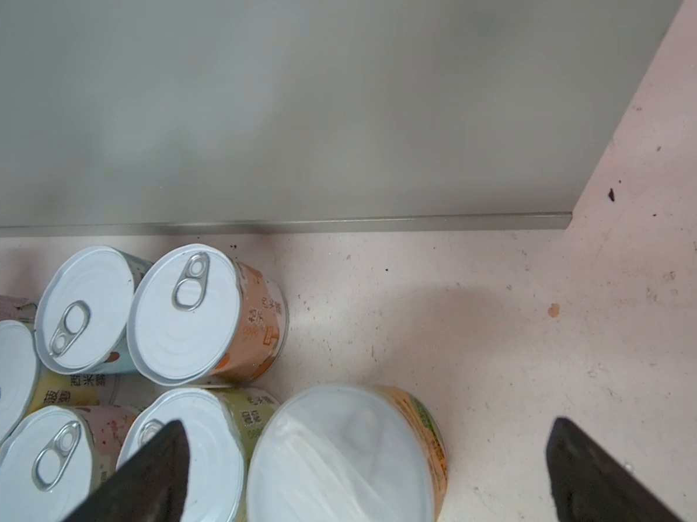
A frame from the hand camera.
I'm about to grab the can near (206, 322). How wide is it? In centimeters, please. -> about 9.3 cm
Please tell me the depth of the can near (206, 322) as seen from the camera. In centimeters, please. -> about 22.1 cm
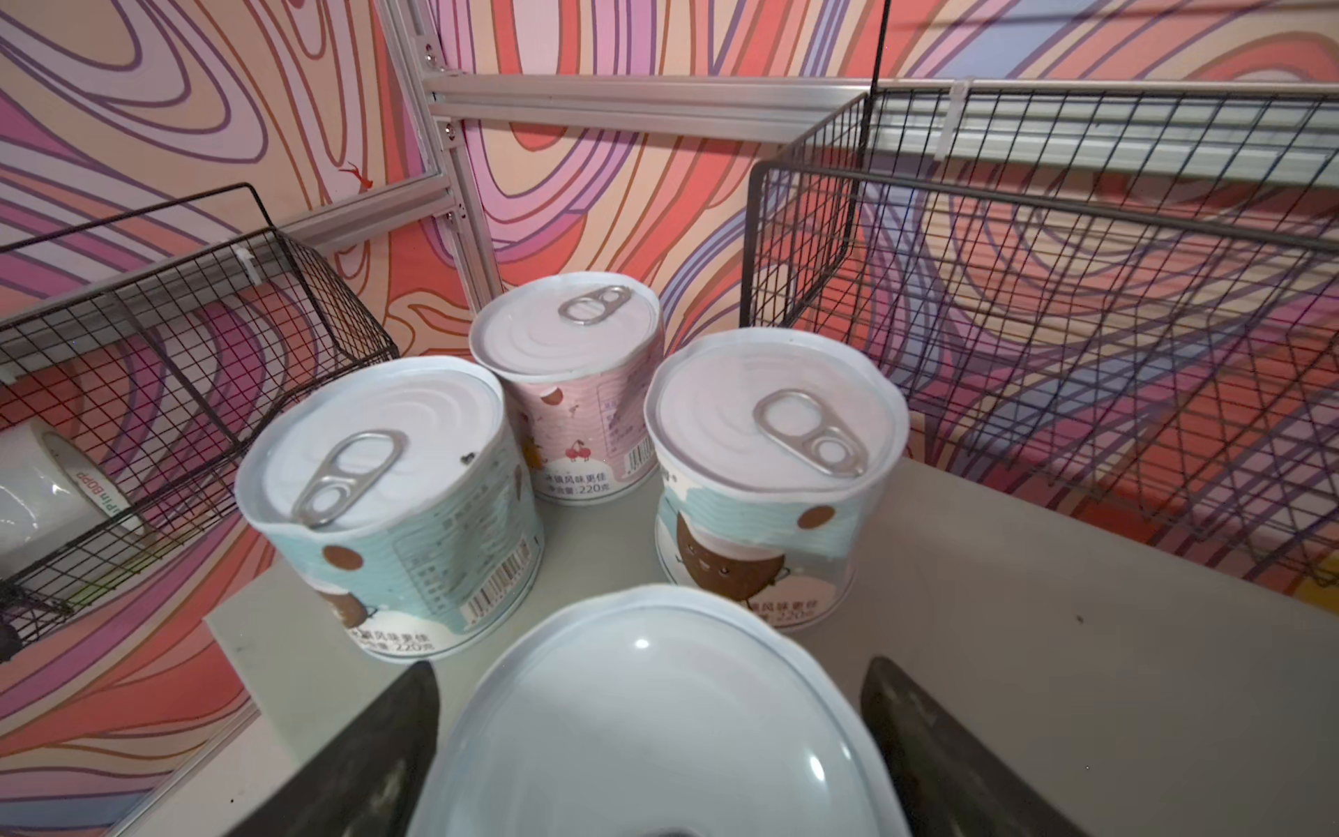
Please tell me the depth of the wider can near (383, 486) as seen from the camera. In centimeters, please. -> about 12.8 cm
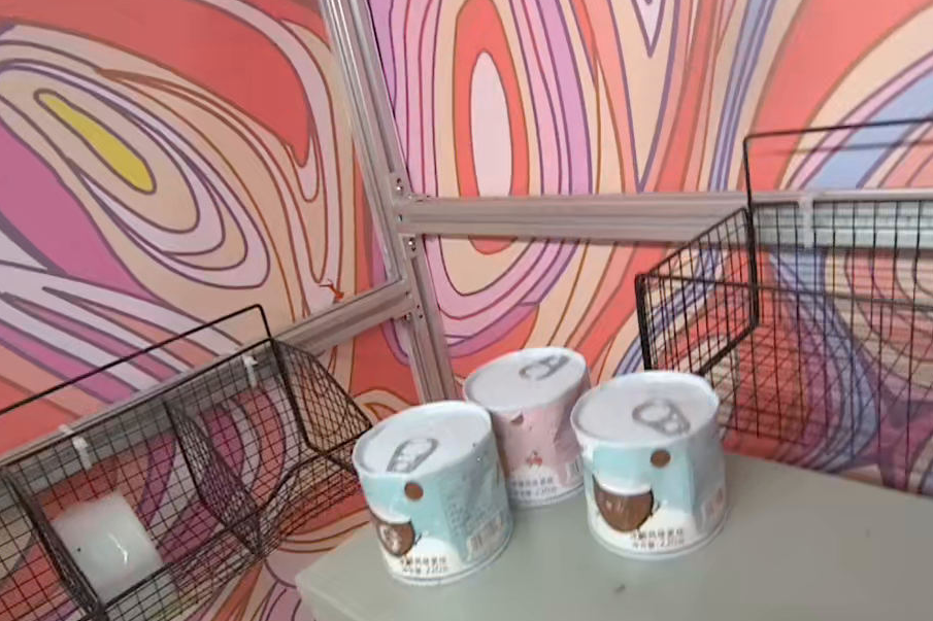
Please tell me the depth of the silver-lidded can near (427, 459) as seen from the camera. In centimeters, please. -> about 35.1 cm
